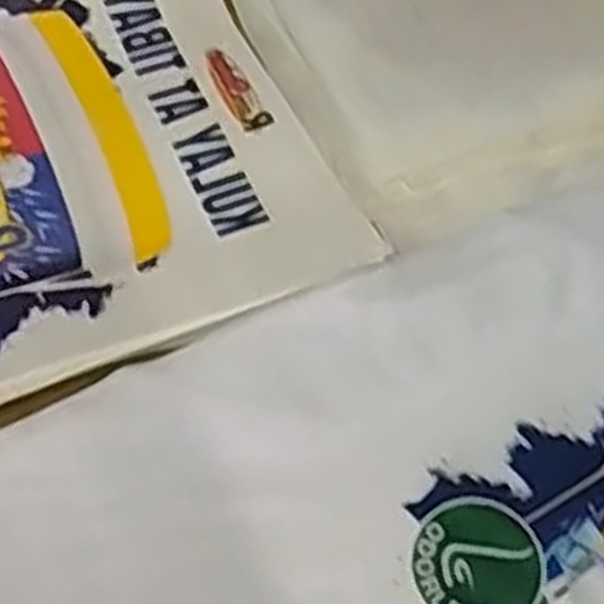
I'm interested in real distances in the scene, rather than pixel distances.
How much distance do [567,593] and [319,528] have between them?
0.134m

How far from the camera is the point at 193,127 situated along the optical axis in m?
0.682

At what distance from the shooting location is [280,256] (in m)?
0.627

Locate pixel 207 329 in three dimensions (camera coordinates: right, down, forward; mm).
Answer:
(-55, 16, 601)

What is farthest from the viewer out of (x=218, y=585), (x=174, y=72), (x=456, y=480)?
(x=174, y=72)

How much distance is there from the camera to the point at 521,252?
0.631 metres

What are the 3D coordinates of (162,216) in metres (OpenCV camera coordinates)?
(-0.085, -0.052, 0.640)

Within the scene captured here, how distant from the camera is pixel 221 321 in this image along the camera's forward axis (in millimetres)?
603

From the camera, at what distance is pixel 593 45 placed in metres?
0.745

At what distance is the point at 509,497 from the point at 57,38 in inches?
16.59

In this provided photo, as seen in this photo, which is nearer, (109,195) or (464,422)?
(464,422)

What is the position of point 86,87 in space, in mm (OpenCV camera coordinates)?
(-141, -140, 686)

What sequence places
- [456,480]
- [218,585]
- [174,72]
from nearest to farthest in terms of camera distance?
[218,585] → [456,480] → [174,72]

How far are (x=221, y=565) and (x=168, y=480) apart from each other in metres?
0.054

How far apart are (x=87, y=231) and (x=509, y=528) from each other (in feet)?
0.987

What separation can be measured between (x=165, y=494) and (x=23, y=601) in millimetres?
86

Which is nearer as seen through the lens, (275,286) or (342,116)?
(275,286)

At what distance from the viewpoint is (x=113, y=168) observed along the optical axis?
654 mm

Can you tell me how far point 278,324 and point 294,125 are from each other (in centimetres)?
15.3

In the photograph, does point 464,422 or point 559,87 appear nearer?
point 464,422

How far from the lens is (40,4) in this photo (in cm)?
71.4

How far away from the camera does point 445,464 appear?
0.570 meters

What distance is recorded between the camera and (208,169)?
26.10 inches
